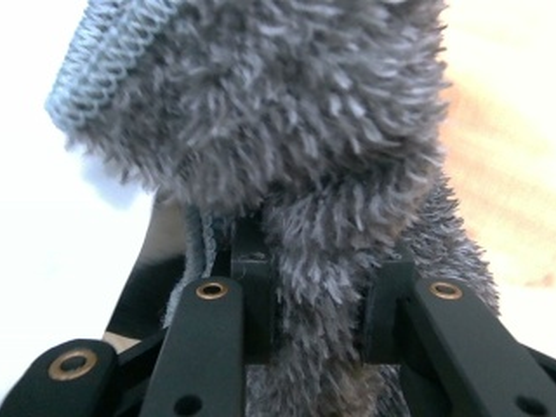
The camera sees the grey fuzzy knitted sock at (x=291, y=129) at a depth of 3 inches.
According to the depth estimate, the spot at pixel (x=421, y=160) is 3 inches from the camera.
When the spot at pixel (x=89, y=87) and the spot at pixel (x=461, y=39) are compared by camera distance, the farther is the spot at pixel (x=461, y=39).
